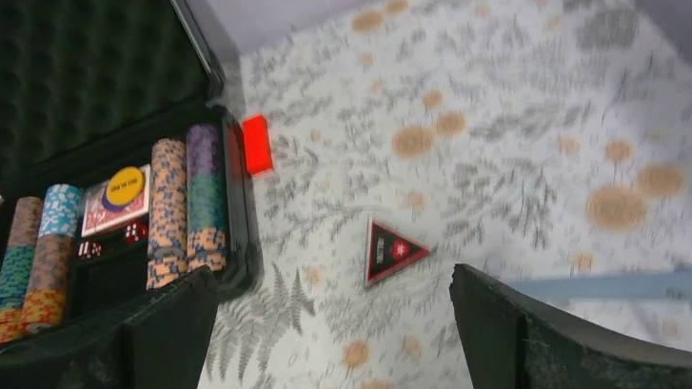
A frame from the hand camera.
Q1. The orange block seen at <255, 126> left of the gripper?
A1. Yes.

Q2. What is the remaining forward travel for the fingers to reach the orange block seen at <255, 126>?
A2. 12.0in.

